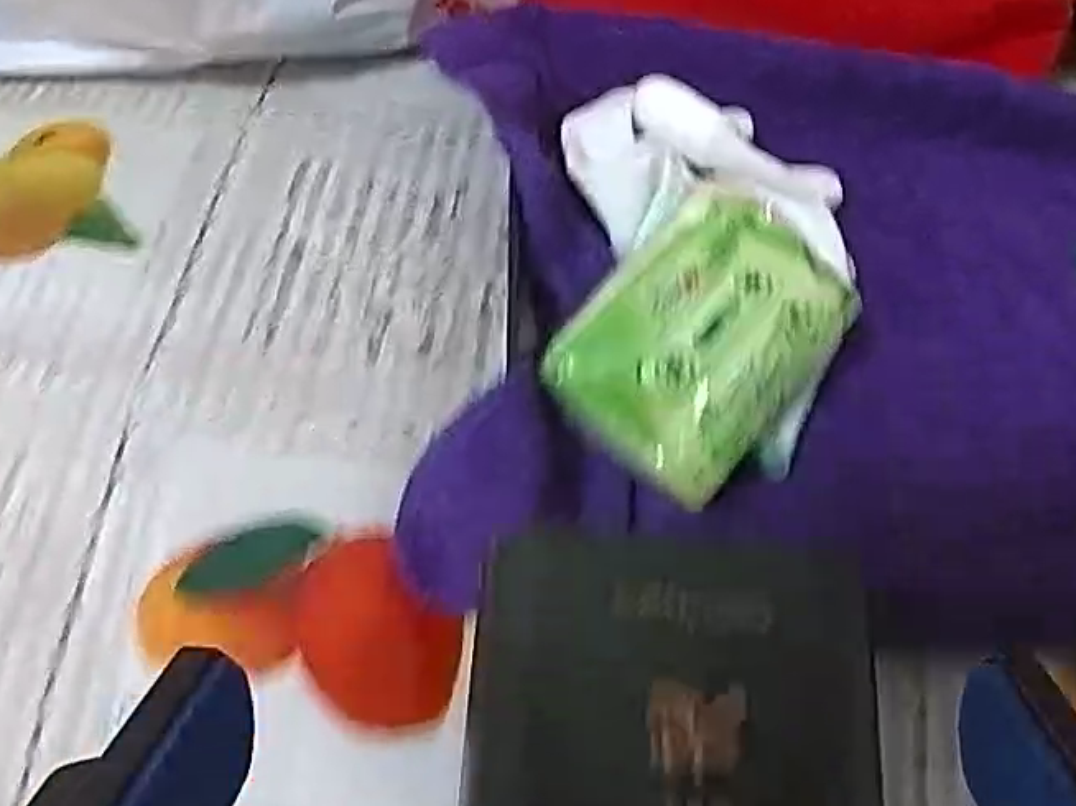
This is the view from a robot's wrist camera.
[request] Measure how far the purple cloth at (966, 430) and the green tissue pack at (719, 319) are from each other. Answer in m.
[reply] Around 0.102 m
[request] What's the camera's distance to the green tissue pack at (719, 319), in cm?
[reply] Around 25.0 cm
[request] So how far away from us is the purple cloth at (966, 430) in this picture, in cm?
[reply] Around 30.0 cm
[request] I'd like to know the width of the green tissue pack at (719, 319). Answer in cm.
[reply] Around 7.6 cm
